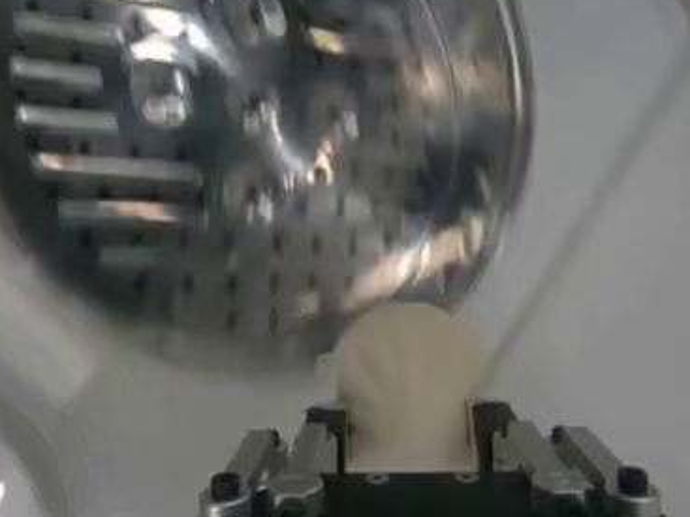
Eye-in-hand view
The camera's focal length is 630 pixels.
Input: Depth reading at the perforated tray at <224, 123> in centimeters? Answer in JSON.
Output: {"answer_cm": 36.3}
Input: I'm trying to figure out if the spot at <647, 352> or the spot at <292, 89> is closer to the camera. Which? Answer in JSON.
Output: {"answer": "spot at <292, 89>"}
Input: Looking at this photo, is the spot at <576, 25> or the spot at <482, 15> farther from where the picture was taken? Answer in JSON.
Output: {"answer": "spot at <576, 25>"}
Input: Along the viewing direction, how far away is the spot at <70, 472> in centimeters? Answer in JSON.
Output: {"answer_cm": 44.5}
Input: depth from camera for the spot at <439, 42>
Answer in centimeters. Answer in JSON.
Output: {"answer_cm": 39.4}
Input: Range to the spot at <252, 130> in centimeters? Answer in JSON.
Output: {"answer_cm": 36.9}
